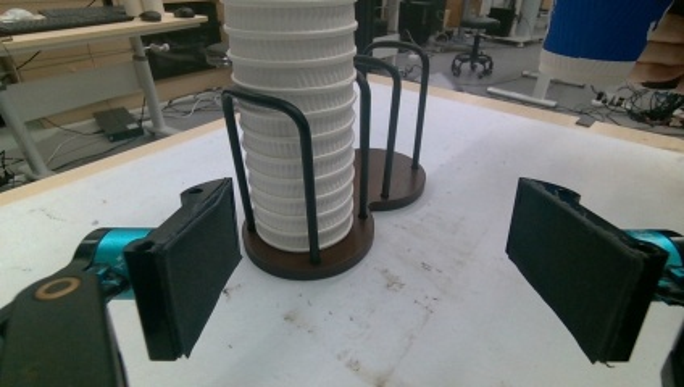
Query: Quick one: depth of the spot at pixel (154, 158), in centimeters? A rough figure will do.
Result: Roughly 41 centimetres
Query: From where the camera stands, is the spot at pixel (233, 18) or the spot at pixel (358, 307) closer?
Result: The spot at pixel (233, 18)
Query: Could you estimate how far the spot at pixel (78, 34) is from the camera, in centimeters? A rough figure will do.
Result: Roughly 112 centimetres
